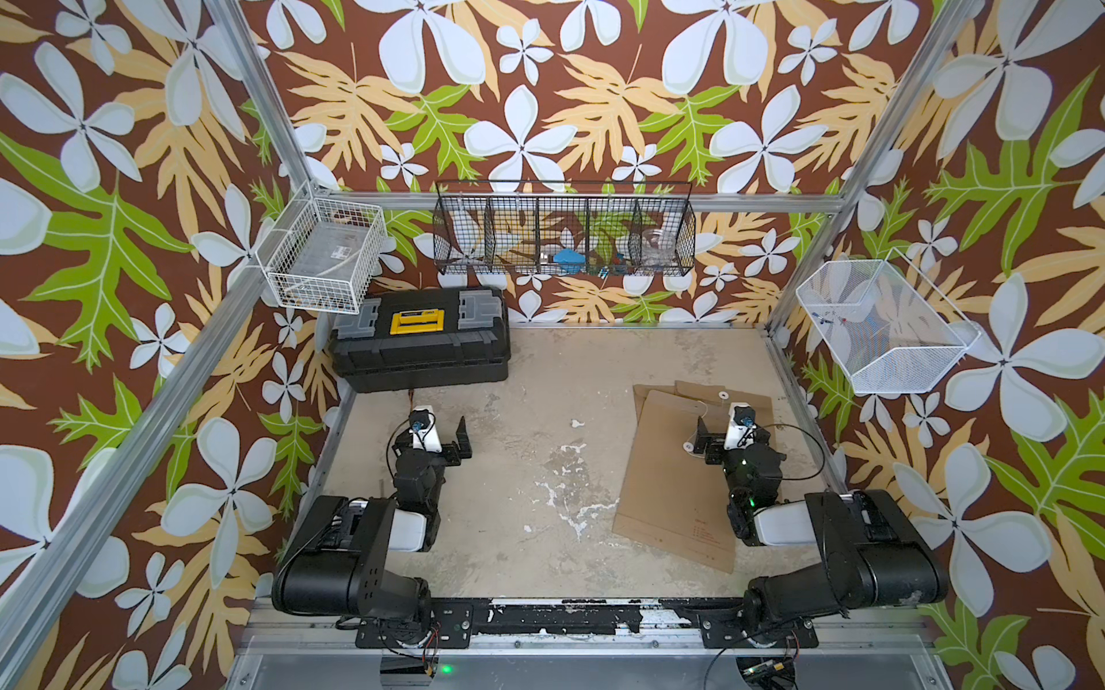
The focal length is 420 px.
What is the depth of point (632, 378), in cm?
111.6
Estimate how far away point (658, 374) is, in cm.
111.2
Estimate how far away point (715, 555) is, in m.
0.835
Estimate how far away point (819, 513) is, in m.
0.499
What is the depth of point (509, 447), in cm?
98.8
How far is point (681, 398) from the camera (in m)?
1.016
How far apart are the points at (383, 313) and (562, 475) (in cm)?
57.1
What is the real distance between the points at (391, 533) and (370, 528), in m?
0.039
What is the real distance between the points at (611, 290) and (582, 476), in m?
0.530
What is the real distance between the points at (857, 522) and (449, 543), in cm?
69.3
